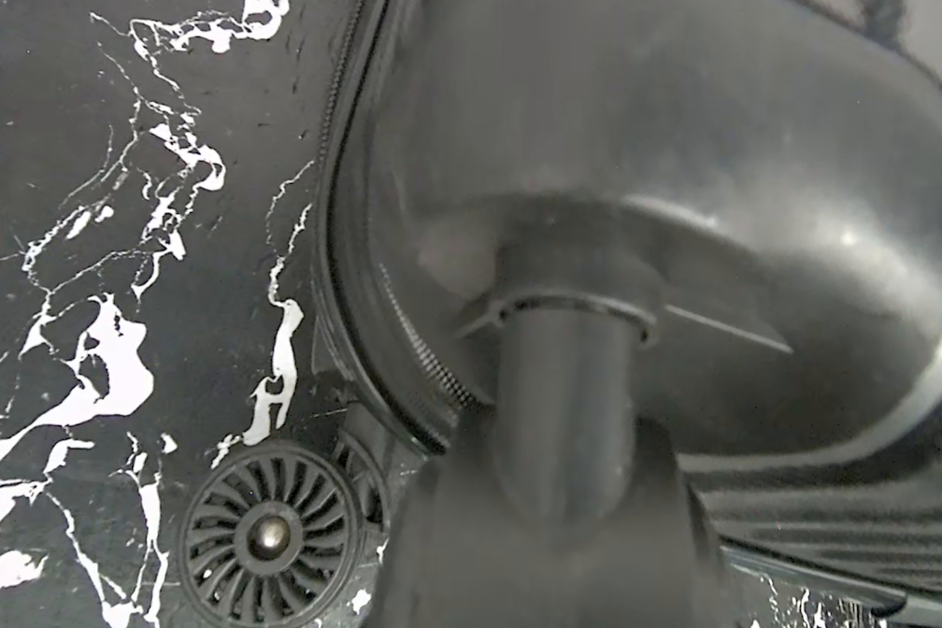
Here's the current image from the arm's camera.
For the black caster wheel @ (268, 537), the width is 6.0 centimetres.
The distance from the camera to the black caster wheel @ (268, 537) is 22.2 centimetres.
